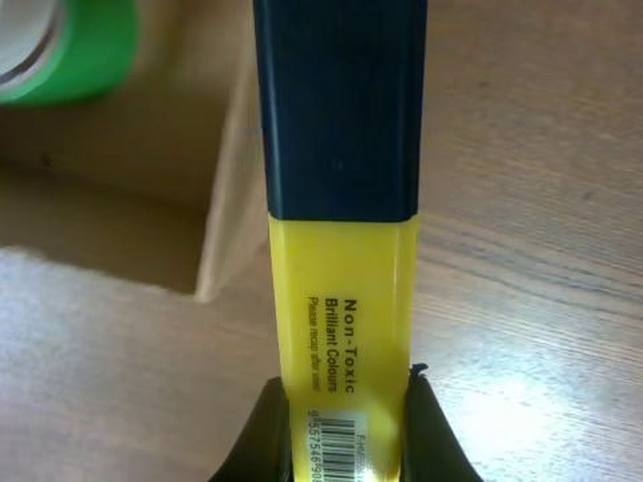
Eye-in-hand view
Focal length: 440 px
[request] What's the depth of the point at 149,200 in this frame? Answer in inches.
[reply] 9.8 inches
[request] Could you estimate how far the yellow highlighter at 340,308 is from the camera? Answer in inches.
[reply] 2.9 inches
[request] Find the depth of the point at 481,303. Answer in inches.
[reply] 9.8 inches
